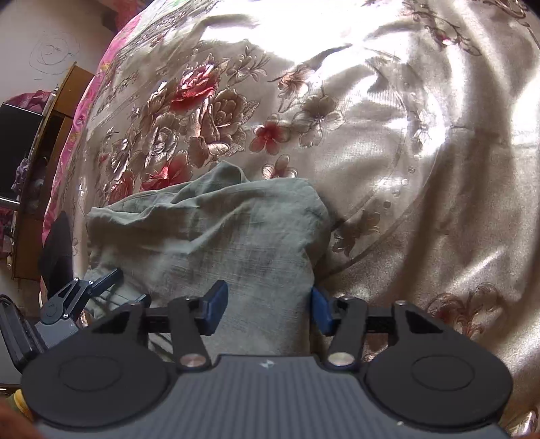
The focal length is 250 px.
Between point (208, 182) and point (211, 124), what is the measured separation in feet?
0.322

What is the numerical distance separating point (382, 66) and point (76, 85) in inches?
68.80

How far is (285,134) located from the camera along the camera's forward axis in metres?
0.229

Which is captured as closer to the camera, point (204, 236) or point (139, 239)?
point (204, 236)

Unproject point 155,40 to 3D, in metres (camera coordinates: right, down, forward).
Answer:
(-0.303, -0.501, 0.495)

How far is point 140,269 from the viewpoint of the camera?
0.280m

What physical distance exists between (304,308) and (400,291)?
0.075 meters

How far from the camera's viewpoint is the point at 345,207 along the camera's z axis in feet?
0.595

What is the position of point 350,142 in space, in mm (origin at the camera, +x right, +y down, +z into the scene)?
(69, -69, 191)

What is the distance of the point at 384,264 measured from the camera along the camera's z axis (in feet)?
0.527

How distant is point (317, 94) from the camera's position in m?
0.220

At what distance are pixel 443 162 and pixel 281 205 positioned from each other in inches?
4.84

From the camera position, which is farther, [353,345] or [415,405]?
[353,345]

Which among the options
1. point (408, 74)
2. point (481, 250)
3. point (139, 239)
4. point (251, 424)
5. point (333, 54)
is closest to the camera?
point (251, 424)

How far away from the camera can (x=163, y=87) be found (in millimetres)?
385

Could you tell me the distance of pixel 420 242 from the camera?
14.9 centimetres

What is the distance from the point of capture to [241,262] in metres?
0.169

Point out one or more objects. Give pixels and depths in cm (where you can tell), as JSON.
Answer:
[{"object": "bedspread", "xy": [405, 134], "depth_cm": 16.5}, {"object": "wooden cabinet", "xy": [50, 134]}, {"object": "pants", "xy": [216, 243], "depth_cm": 19.4}]
